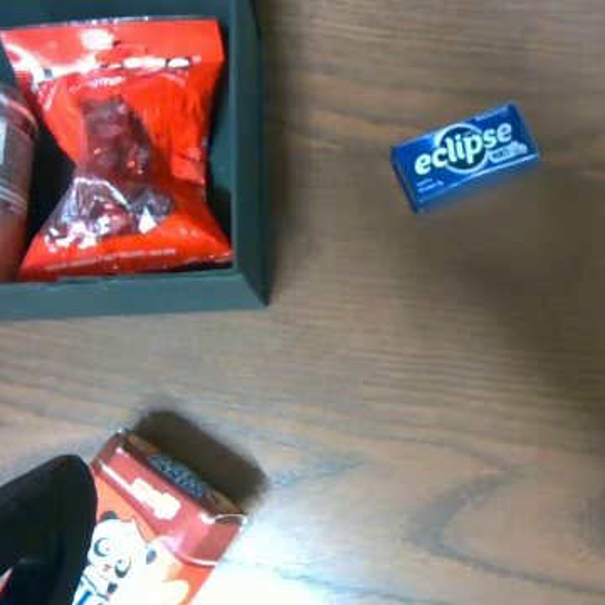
In the tool frame, what's the up-or-down component of the offset to the panda snack box near (170,523) from the tool axis? -> 0.121 m down
Teleop question: on the wrist feed, do I drive up or down to aim at the red snack bag near (118,74)? -> up
teleop check: sideways distance from claw to the red snack bag near (118,74)? -> 0.129 m to the left
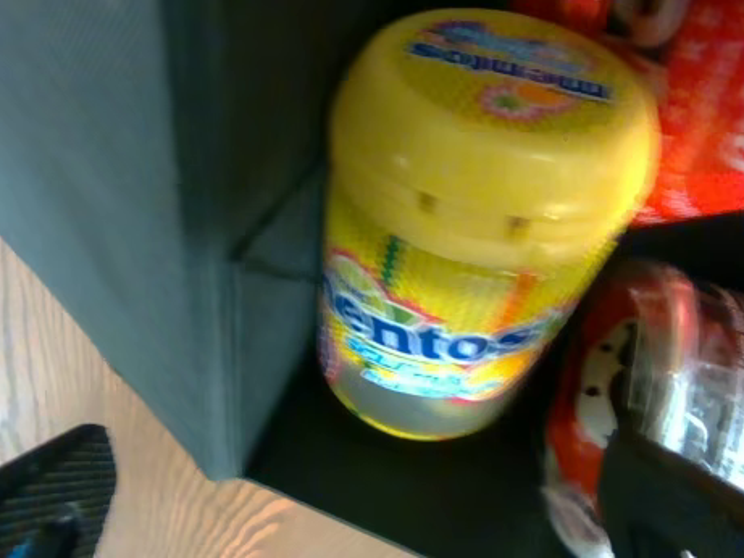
In the tool frame, what's the up-or-down component of the offset to the container near (494,123) from the tool axis? -> 0.058 m up
teleop check: sideways distance from claw to the container near (494,123)? -> 0.021 m to the right
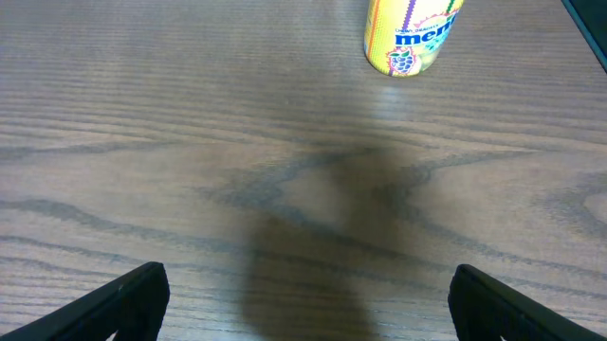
In the tool frame, what's the up-or-down component of the offset to the yellow can from the tool axis? -> 0.070 m up
teleop check: sideways distance from claw to the yellow can? -> 0.064 m to the right
